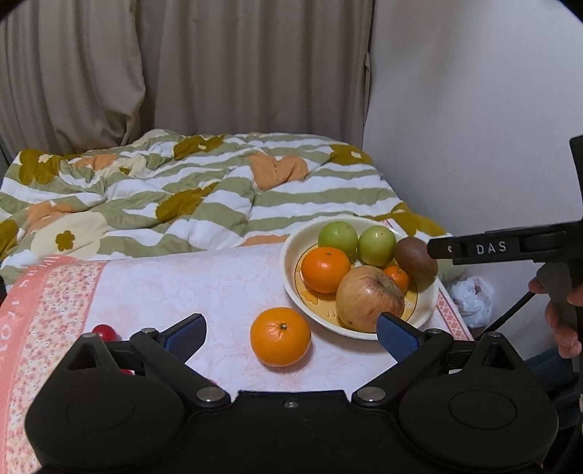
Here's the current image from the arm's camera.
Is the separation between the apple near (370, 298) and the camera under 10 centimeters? Nope
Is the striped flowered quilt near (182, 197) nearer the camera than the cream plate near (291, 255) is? Nope
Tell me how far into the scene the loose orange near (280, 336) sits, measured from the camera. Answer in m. Approximately 0.238 meters.
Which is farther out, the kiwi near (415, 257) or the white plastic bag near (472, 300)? I'd go with the white plastic bag.
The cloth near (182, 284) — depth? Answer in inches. Depth: 12.7 inches.
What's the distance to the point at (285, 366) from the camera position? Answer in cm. Depth: 26.0 centimeters.
